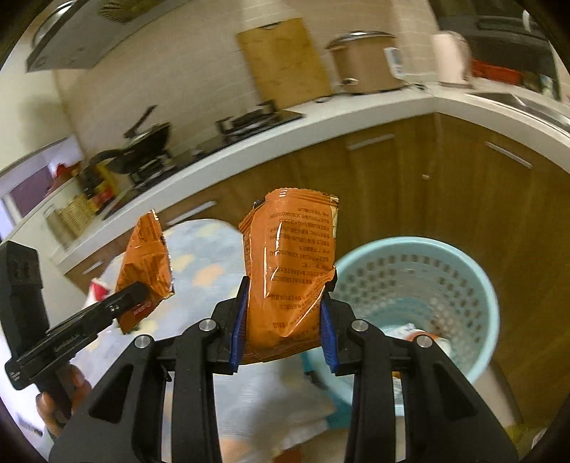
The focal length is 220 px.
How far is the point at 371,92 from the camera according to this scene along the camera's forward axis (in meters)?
0.601

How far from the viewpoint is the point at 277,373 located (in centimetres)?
20.2

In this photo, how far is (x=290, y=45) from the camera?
0.720 m

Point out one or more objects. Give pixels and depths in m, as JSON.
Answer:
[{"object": "wider orange packet", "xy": [292, 271], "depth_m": 0.105}]

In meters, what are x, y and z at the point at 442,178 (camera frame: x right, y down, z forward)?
(0.516, -0.174, 0.565)

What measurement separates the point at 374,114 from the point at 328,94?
1.683 ft

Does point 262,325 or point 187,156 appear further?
point 187,156

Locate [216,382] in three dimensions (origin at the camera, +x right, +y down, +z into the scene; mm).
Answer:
(-77, 169, 195)

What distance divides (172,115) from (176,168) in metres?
0.519

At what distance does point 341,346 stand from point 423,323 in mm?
422

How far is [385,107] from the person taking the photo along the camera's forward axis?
1.457ft

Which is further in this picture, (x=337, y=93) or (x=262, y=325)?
(x=337, y=93)

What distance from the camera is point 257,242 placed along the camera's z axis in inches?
4.58

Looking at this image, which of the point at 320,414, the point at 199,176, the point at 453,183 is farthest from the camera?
the point at 453,183

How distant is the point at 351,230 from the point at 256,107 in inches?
20.90

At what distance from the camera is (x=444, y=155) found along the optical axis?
51.0 centimetres

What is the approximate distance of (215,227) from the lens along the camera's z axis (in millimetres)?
440

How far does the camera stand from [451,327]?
10.89 inches
